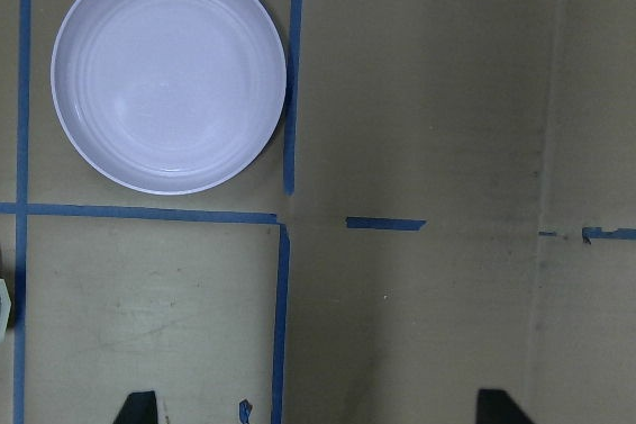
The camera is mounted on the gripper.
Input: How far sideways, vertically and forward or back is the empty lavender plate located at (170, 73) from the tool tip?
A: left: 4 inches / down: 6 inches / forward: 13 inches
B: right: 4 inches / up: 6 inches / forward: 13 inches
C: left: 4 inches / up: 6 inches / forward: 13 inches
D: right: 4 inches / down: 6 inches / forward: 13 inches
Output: C: left: 4 inches / up: 6 inches / forward: 13 inches
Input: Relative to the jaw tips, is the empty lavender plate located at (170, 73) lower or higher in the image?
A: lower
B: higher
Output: B: higher
